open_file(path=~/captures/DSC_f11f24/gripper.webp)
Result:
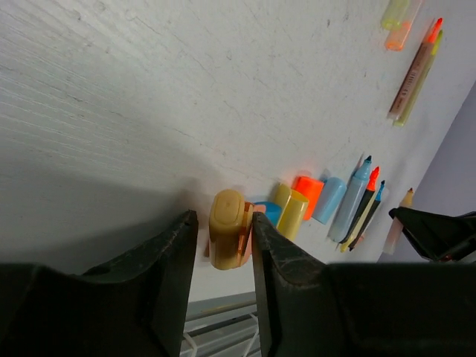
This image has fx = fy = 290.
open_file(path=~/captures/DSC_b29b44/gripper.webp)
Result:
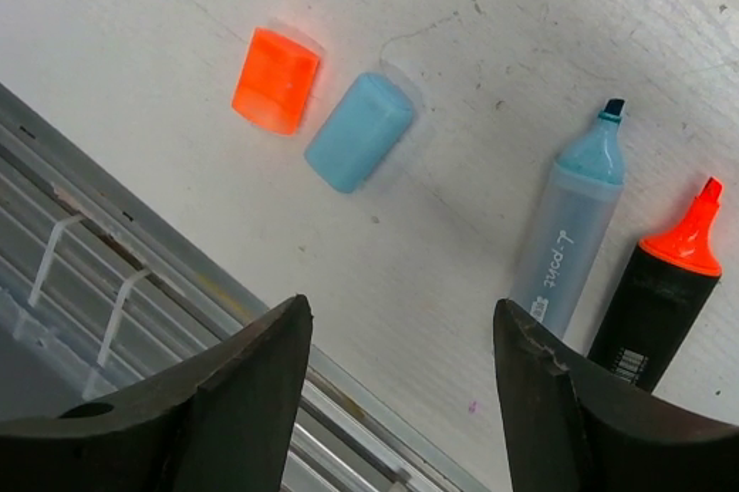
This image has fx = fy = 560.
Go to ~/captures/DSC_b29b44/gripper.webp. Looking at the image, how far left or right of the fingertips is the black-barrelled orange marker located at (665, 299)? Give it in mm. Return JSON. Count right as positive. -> {"right_mm": 85}
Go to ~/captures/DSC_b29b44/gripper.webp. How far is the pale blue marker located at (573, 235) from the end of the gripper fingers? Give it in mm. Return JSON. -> {"estimate_mm": 69}
